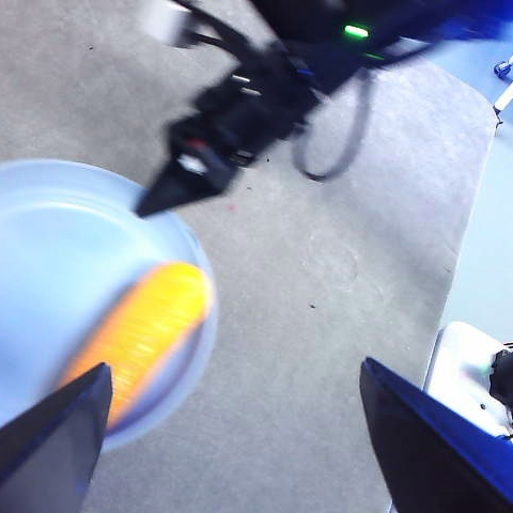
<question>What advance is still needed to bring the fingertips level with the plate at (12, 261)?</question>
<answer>25.7 cm</answer>
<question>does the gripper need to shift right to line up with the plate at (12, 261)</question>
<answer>no</answer>
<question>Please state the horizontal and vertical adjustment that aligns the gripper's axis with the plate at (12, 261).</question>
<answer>18.0 cm to the left, 6.8 cm down</answer>
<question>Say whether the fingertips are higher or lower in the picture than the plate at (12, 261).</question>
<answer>lower</answer>
